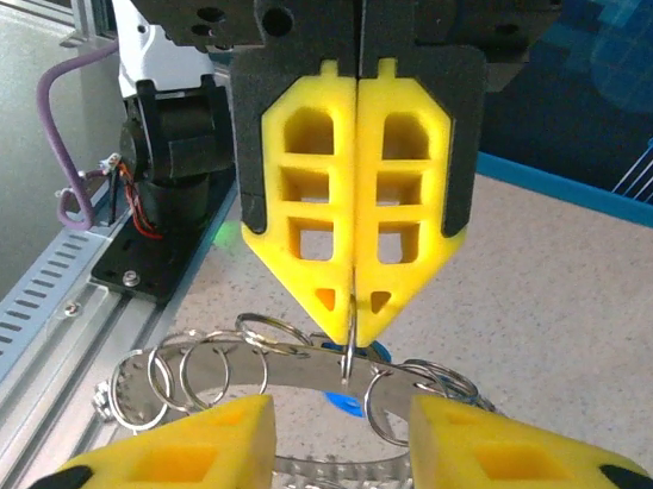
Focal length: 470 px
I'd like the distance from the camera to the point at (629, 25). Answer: 0.554 m
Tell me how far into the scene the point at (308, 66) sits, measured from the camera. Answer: 0.096 m
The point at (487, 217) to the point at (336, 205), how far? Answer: 0.526 m
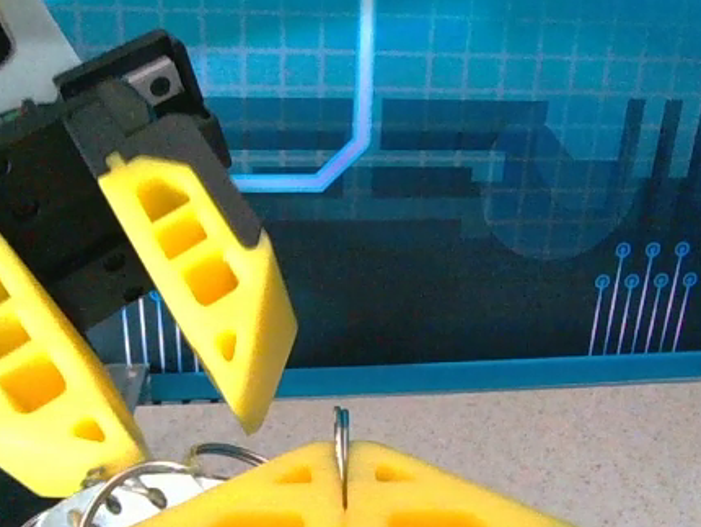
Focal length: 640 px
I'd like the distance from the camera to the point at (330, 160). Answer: 0.651 m
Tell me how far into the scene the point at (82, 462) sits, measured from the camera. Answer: 0.119 m
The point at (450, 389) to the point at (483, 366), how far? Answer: 0.057 m
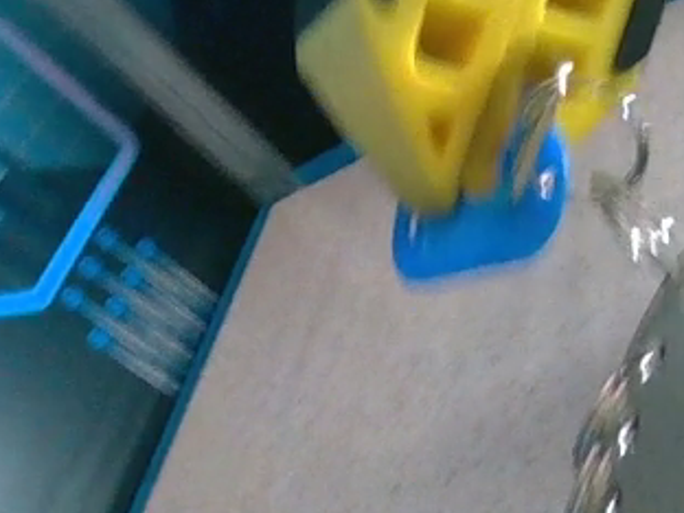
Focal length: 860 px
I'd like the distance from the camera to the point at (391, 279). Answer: 0.676 m
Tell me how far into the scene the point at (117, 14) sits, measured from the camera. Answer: 0.879 m
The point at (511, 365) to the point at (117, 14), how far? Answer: 0.575 m
